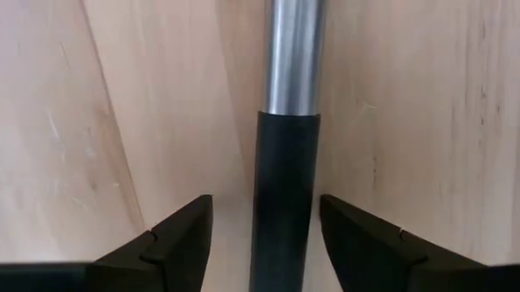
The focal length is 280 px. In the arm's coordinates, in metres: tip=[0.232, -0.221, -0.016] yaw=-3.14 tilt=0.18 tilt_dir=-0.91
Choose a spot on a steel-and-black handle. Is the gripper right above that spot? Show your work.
Steel-and-black handle: at (289, 118)
Where the gripper would land: (268, 209)
Offset right in the image ~ 0.006 m
Offset up in the image ~ 0.036 m
Image right, in the arm's axes = (cos(yaw), sin(yaw)) = (cos(-3.14), sin(-3.14)) = (-1.000, -0.002)
Image up, in the arm's axes = (-sin(yaw), cos(yaw)) = (0.002, -1.000)
Move = offset right * image right + offset up * image up = 0.006 * (-1.000, -0.002) + 0.036 * (0.002, -1.000) = (-0.006, -0.036) m
Goal = tip + move = (0.232, -0.221) + (-0.006, -0.036) = (0.226, -0.257) m
Distance to move = sqrt((-0.006)**2 + (-0.036)**2) = 0.036 m
Lined up (within 0.02 m)? 0.036 >= 0.02, so no
